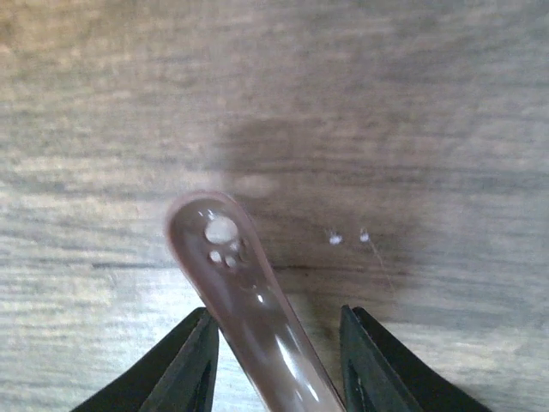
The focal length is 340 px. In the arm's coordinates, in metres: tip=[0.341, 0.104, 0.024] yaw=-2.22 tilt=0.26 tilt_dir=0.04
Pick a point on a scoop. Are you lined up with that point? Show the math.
Scoop: pixel (212, 235)
Where the gripper would land: (278, 326)
Offset right in the image ≈ -0.020 m
Offset up in the image ≈ 0.025 m
Image right, in the arm's axes = (cos(yaw), sin(yaw)) = (cos(-2.22), sin(-2.22)) = (-0.605, -0.797)
Image up, in the arm's axes = (-sin(yaw), cos(yaw)) = (0.797, -0.605)
Move = offset right × image right + offset up × image up = -0.020 × (-0.605, -0.797) + 0.025 × (0.797, -0.605) = (0.032, 0.001) m
New position = tip + move = (0.341, 0.104) + (0.032, 0.001) = (0.373, 0.105) m
Distance to move = √(0.032² + 0.001²) = 0.032 m
Lined up (within 0.02 m)? 0.032 ≥ 0.02, so no
